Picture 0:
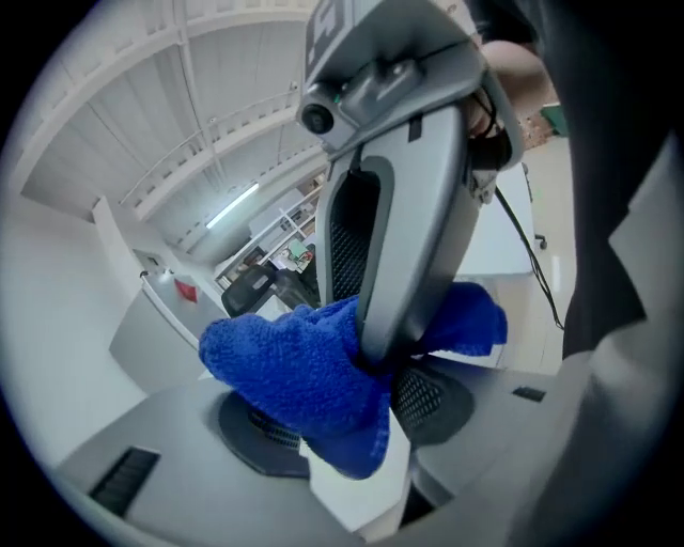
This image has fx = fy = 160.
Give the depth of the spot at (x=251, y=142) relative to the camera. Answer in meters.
1.91 meters
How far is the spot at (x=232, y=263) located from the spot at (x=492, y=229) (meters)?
3.57 meters
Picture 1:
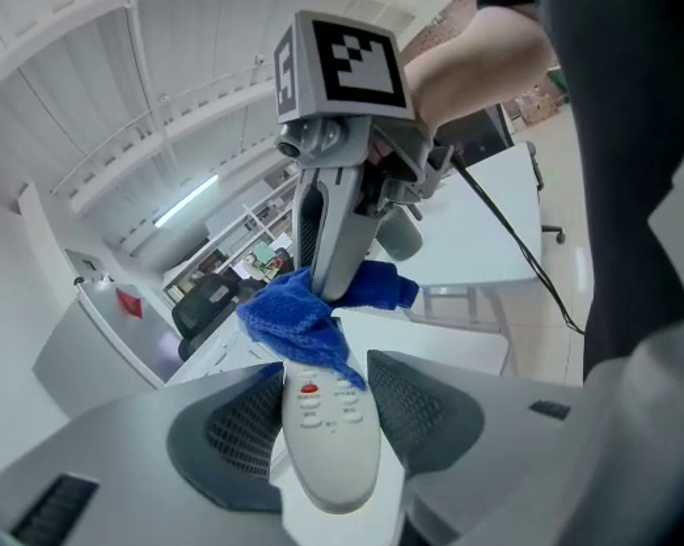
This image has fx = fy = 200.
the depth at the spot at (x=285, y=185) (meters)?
3.40 meters
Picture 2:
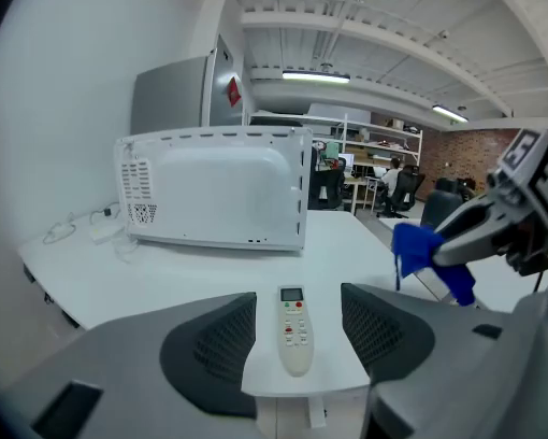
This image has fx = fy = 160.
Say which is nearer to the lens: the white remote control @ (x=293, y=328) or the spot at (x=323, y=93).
the white remote control @ (x=293, y=328)
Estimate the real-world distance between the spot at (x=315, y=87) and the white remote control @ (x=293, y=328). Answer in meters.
3.90 meters
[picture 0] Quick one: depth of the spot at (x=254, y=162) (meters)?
2.39 meters
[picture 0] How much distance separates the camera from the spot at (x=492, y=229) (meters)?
0.41 meters
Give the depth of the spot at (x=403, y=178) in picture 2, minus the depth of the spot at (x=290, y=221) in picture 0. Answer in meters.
-1.16 meters
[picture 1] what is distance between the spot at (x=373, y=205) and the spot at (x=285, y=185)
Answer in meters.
3.81 meters
